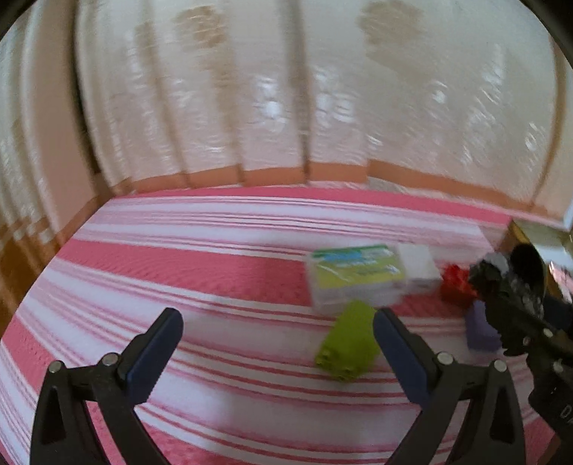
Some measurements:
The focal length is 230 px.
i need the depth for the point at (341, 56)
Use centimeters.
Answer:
20.4 centimeters or so.
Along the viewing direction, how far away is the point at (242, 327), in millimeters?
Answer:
That's 157 millimeters.
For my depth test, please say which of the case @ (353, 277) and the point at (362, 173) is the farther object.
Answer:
The point at (362, 173) sits farther back.
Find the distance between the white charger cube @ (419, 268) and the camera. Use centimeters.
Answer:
17.2 centimeters, roughly.
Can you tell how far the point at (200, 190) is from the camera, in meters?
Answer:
Estimated at 0.348 meters.
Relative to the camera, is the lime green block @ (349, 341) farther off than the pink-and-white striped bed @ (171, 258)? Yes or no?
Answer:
No
